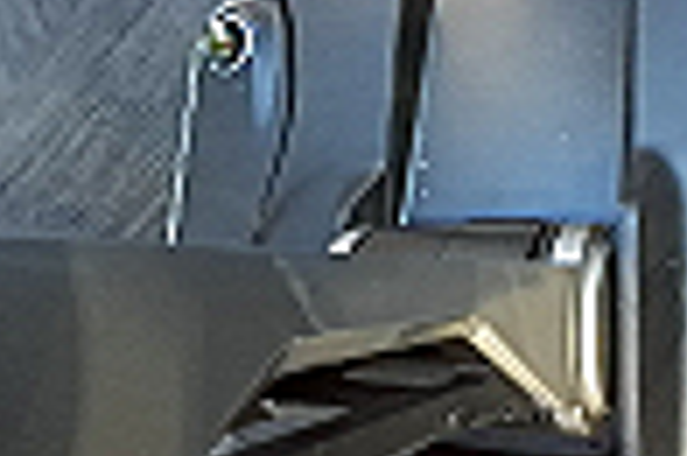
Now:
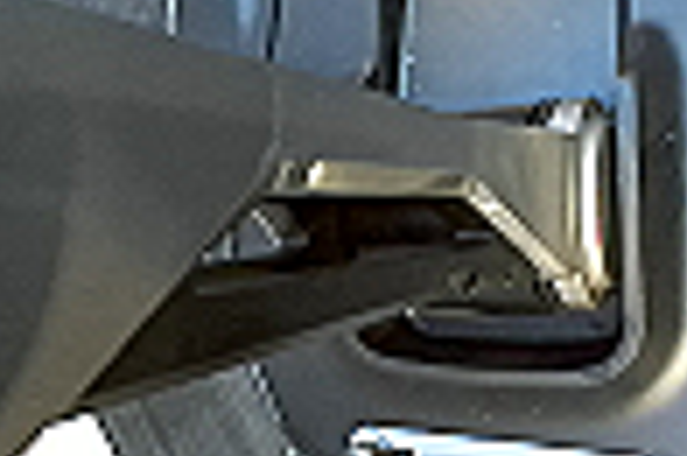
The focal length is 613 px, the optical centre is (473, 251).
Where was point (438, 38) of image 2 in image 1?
[448, 144]
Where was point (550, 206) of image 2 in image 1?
[550, 340]
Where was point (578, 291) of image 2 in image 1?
[577, 423]
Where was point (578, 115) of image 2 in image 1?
[579, 247]
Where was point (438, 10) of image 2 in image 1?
[448, 117]
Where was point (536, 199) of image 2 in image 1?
[536, 334]
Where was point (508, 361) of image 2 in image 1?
out of view
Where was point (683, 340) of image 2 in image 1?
out of view
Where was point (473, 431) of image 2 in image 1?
out of view
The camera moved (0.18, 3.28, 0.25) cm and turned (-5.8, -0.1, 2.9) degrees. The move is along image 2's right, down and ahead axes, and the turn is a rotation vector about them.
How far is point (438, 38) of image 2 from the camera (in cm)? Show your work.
Match in image 1: (448, 144)
Lens distortion: small
Corrected for the turn = (448, 144) rotated by (5.8, 0.1, -2.9) degrees = (441, 80)
Disparity in y = 80 − 38 = 42 px
Pixels from centre = 80 − 251 = -171 px
Depth = (focal length × move down − pixels from centre × move ahead) ÷ disparity = (613 × 3.28 − (-171) × 0.25) ÷ 42 = (2010.64 − (-42.75)) ÷ 42 = 2053.39 ÷ 42 = 48.9 cm
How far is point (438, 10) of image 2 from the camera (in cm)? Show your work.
Match in image 1: (448, 117)
Lens distortion: small
Corrected for the turn = (448, 117) rotated by (5.8, 0.1, -2.9) degrees = (440, 52)
Disparity in y = 52 − 10 = 42 px
Pixels from centre = 52 − 251 = -199 px
Depth = (focal length × move down − pixels from centre × move ahead) ÷ disparity = (613 × 3.28 − (-199) × 0.25) ÷ 42 = (2010.64 − (-49.75)) ÷ 42 = 2060.39 ÷ 42 = 49.1 cm
